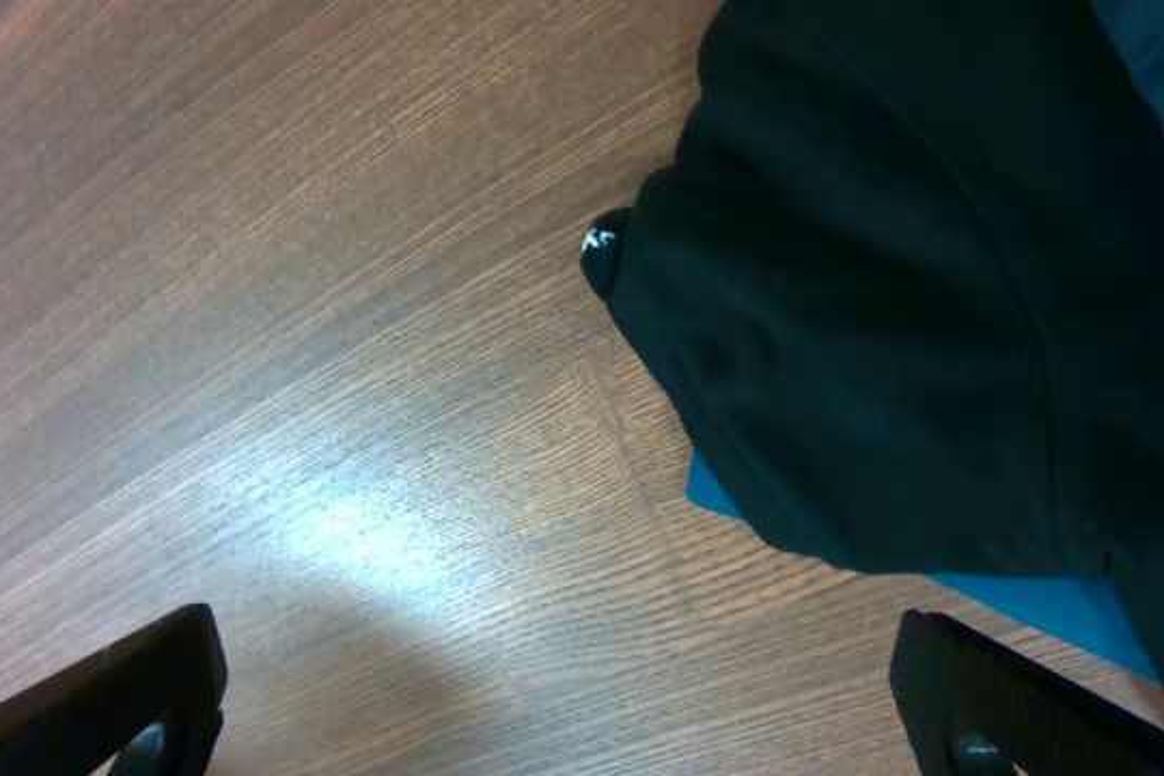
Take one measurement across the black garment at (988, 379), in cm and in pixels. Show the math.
Real span ≈ 14.0 cm
Opposite edges: (899, 570), (1129, 82)
Span in the image = √((1129 − 899)² + (570 − 82)²) = 539 px
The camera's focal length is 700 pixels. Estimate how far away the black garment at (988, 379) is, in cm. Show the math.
Distance = focal length × real span ÷ span in the image = 700 × 14.0 ÷ 539 = 18.2 cm
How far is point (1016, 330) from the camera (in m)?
0.182
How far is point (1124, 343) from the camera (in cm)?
17.6
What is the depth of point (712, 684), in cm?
23.1
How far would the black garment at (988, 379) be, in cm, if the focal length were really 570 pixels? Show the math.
Distance = focal length × real span ÷ span in the image = 570 × 14.0 ÷ 539 = 14.8 cm
